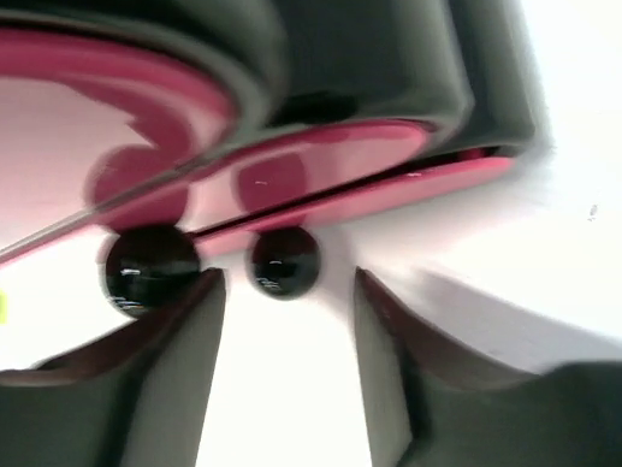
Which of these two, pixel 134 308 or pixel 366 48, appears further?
pixel 134 308

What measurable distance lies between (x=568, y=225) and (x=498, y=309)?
1.50 inches

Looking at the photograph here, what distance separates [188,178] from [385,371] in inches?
2.08

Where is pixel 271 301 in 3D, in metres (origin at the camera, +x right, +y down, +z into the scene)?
(-0.020, 0.034, 0.239)

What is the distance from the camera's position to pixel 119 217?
0.11 metres

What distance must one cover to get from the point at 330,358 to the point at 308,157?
147 millimetres

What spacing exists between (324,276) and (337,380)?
0.05 meters

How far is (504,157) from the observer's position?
0.13m

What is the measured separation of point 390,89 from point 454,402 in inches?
1.82

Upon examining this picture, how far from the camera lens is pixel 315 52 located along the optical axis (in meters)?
0.07

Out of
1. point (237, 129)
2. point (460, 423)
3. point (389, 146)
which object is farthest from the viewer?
point (389, 146)

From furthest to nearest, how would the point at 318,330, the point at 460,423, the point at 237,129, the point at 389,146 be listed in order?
the point at 318,330 → the point at 389,146 → the point at 237,129 → the point at 460,423

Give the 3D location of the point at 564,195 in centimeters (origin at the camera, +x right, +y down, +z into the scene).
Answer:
(8.4, -1.3, 15.5)

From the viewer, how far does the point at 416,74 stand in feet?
0.24

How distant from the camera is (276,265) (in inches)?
6.64

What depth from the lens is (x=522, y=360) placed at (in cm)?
16.6

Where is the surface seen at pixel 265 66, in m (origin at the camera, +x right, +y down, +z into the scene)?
(-0.006, -0.021, 0.059)

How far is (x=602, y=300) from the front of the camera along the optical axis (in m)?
0.15

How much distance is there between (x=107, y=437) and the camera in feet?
0.21

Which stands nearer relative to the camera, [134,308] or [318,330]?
[134,308]

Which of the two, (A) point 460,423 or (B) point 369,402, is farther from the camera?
(B) point 369,402

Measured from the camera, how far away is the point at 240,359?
0.26 metres

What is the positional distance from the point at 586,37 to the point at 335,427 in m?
0.18
